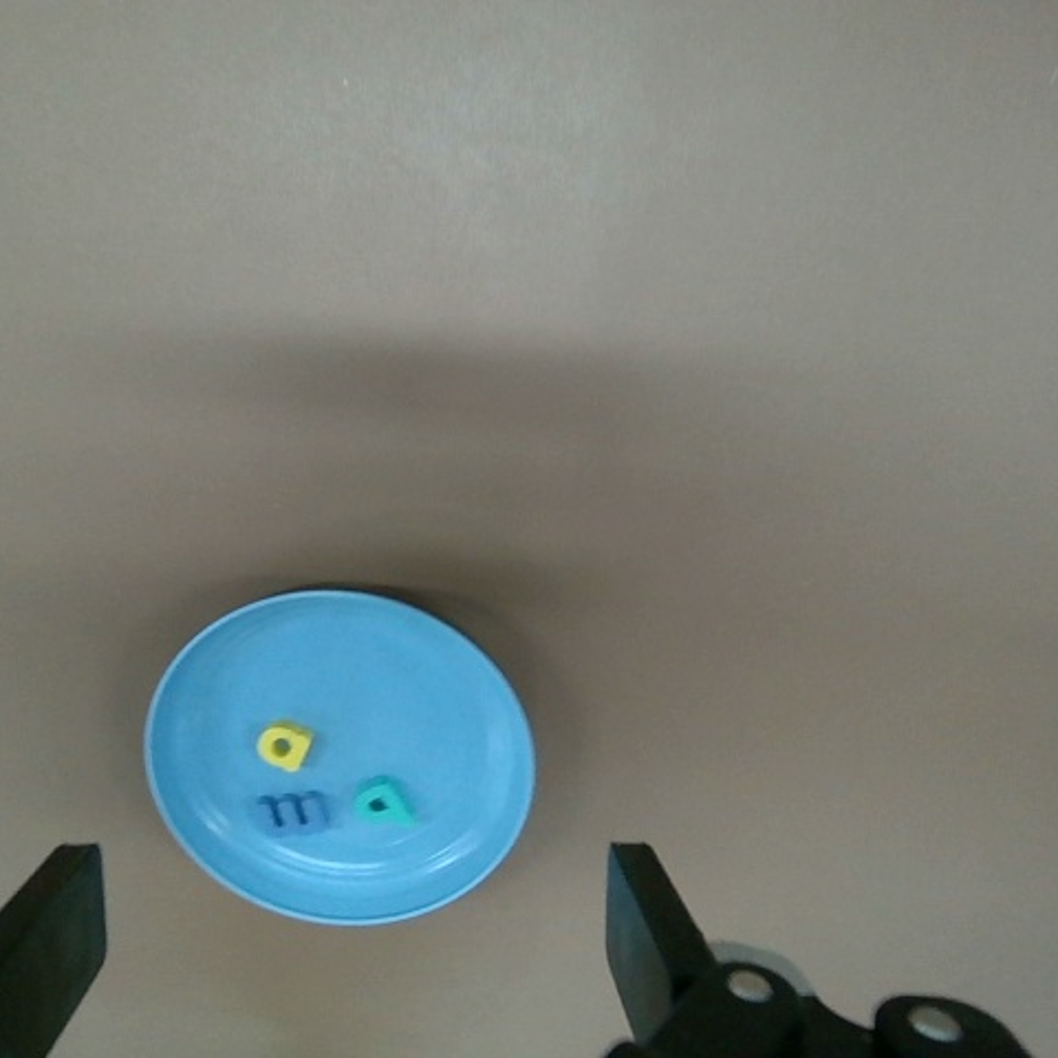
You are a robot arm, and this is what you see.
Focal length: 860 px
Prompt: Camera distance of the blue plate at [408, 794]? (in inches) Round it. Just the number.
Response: 18

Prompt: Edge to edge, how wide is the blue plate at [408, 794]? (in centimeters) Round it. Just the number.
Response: 20

